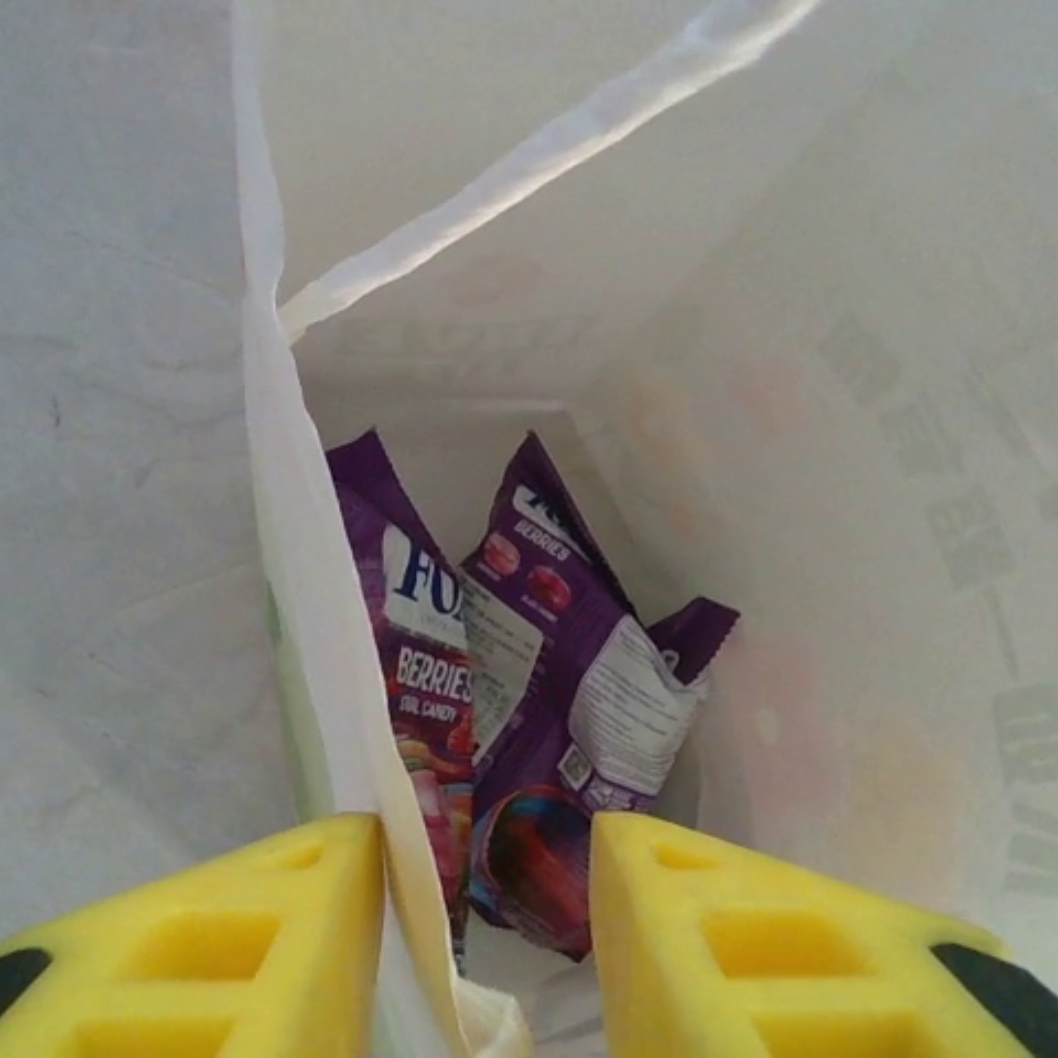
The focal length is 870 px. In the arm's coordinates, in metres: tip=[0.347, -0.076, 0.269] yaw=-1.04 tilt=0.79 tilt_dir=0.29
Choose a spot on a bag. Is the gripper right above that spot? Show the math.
Bag: at (825, 281)
Going straight down, the gripper lands at: (334, 822)
Error right in the image ≈ 0.095 m
Error up in the image ≈ 0.120 m
Image right, in the arm's axes = (cos(yaw), sin(yaw)) = (cos(-1.04), sin(-1.04)) = (0.506, -0.862)
Image up, in the arm's axes = (-sin(yaw), cos(yaw)) = (0.862, 0.506)
Move = error right · image right + error up · image up = 0.095 · (0.506, -0.862) + 0.120 · (0.862, 0.506) = (0.152, -0.021) m
Target = tip + move = (0.347, -0.076) + (0.152, -0.021) = (0.499, -0.097) m
Distance to move = √(0.152² + (-0.021)²) = 0.153 m
Lined up (within 0.02 m)? 0.153 ≥ 0.02, so no
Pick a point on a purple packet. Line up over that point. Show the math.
Purple packet: at (589, 699)
Going straight down, the gripper lands at: (334, 822)
Error right in the image ≈ 0.078 m
Error up in the image ≈ 0.039 m
Image right, in the arm's axes = (cos(yaw), sin(yaw)) = (cos(-1.04), sin(-1.04)) = (0.506, -0.862)
Image up, in the arm's axes = (-sin(yaw), cos(yaw)) = (0.862, 0.506)
Move = error right · image right + error up · image up = 0.078 · (0.506, -0.862) + 0.039 · (0.862, 0.506) = (0.073, -0.048) m
Target = tip + move = (0.347, -0.076) + (0.073, -0.048) = (0.420, -0.124) m
Distance to move = √(0.073² + (-0.048)²) = 0.087 m
Already lined up (within 0.02 m)? 0.087 ≥ 0.02, so no
